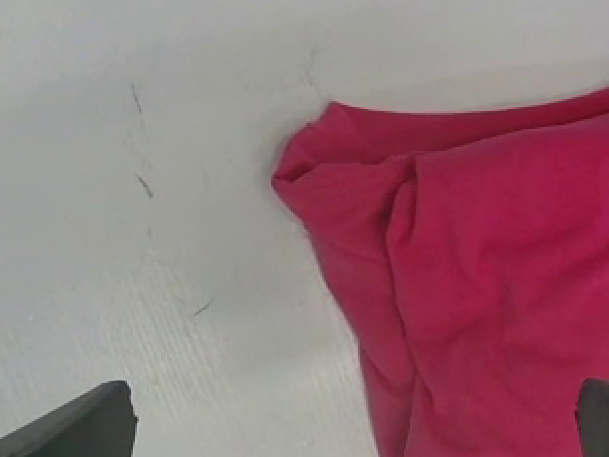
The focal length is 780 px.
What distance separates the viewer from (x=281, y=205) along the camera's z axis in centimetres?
41.0

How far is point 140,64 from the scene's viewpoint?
1.336ft

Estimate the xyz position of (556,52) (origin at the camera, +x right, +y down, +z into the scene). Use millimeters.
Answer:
(136, -95, 421)

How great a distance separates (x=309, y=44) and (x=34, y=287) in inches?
7.36

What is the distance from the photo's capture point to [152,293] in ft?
1.33

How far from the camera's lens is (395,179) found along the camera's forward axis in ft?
1.25

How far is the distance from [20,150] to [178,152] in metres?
0.08

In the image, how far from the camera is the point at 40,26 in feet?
1.33

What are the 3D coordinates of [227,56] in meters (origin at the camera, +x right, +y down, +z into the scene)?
(-0.038, -0.087, 0.410)

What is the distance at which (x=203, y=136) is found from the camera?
40.8 cm

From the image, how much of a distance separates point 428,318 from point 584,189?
9.9cm

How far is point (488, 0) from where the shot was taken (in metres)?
0.42

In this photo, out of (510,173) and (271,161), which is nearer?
(510,173)

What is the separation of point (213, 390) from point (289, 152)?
0.426 ft

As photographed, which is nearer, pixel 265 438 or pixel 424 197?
pixel 424 197

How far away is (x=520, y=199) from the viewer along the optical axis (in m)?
0.37

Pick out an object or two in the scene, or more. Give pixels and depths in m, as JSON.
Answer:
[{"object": "magenta-pink t-shirt", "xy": [536, 301], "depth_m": 0.373}]
